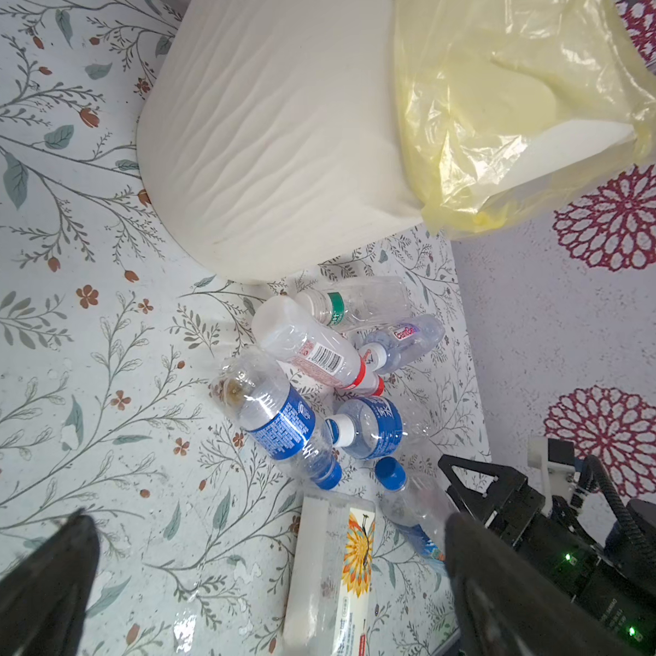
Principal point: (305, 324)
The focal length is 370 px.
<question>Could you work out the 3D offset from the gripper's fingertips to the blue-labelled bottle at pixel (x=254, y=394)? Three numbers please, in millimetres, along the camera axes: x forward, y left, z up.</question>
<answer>(223, 19, -5)</answer>
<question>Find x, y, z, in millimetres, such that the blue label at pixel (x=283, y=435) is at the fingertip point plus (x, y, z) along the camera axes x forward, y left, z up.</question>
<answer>(225, -7, -39)</answer>
